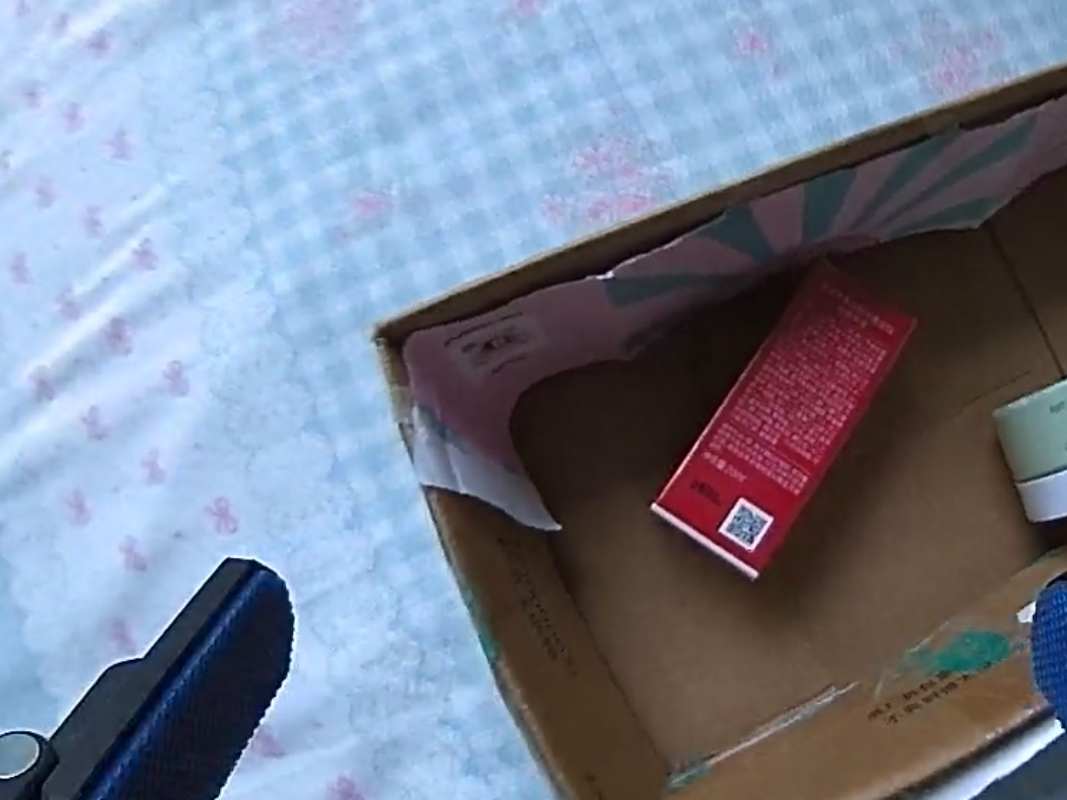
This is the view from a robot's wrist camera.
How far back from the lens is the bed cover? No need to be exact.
approx. 352mm

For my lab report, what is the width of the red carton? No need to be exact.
approx. 42mm

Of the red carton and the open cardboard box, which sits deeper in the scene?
the red carton

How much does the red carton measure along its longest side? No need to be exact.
approx. 100mm

